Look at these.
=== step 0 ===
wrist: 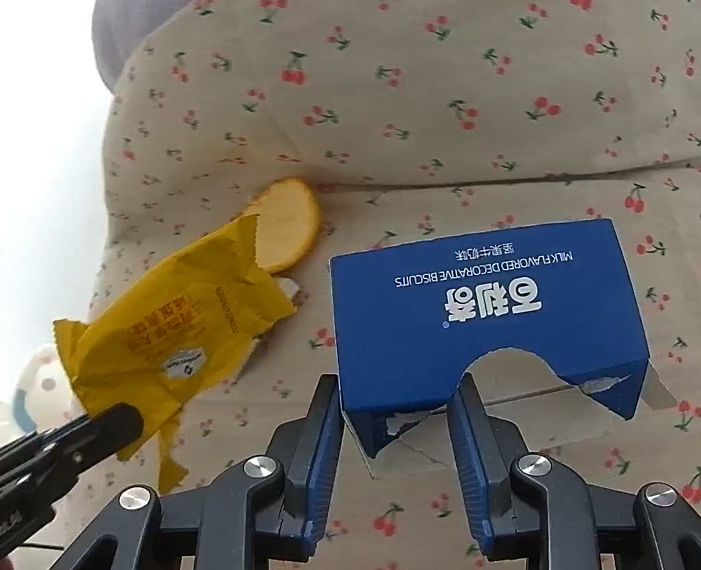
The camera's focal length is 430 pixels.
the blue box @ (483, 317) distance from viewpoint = 0.109 m
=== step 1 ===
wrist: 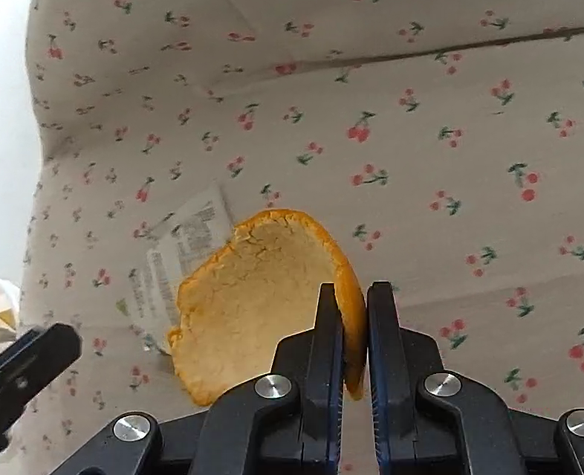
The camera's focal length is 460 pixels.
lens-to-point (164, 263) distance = 0.268 m
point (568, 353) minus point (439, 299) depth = -0.033 m
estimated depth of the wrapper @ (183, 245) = 0.265 m
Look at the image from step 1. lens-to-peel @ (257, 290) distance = 0.139 m
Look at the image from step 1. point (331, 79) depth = 0.239 m
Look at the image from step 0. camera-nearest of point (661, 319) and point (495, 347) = point (495, 347)
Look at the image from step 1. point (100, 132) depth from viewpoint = 0.344 m
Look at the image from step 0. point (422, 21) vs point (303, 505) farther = point (422, 21)
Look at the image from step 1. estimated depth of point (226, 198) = 0.260 m
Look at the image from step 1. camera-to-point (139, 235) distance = 0.287 m
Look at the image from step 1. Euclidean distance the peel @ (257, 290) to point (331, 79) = 0.146 m
